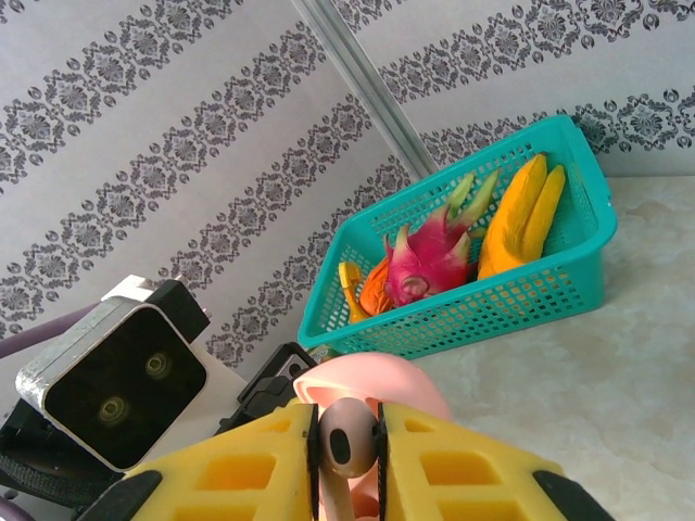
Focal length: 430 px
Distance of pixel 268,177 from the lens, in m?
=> About 0.690m
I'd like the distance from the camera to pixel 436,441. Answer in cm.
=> About 7.2cm
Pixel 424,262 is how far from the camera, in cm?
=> About 49.0cm
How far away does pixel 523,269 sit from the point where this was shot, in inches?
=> About 14.2in
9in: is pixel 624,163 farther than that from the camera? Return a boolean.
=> True
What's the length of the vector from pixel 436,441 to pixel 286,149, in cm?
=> About 67.0cm
